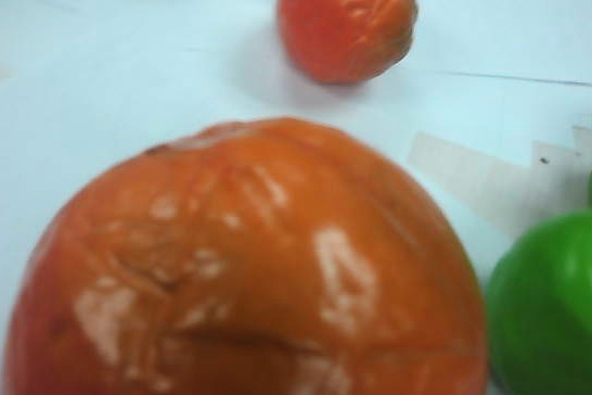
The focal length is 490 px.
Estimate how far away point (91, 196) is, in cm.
7.3
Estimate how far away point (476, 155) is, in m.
0.270
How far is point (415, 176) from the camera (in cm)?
25.5
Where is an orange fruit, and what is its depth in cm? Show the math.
Position in the image: (346, 1)
Opposite edges: (278, 7), (415, 7)
Apparent size = 415 - 278 = 137 px
Actual size ~ 6.8 cm
Depth = focal length * actual size / apparent size = 490 * 6.8 / 137 = 24.3 cm
